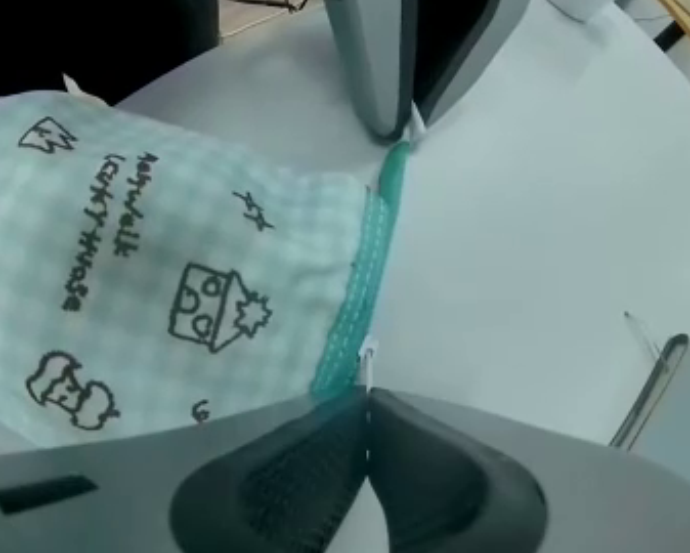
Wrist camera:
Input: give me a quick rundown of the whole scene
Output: A mint-green checked pouch with black doodles and lettering lies on a white table. One gripper is at the near end of its teal zipper edge, and another grey gripper is at the far end. A dark area fills the top left, and part of a slim dark-edged object shows at the right.
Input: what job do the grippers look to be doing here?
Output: Zipping or unzipping a pouch
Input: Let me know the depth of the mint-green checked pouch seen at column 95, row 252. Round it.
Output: 3 in
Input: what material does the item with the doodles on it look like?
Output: It looks like woven fabric.
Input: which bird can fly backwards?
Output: Hummingbird
